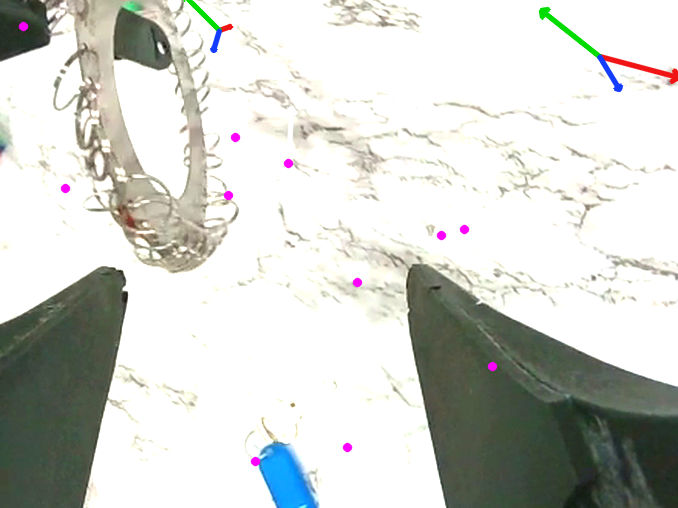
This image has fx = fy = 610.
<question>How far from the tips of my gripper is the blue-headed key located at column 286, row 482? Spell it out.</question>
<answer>twenty-three centimetres</answer>
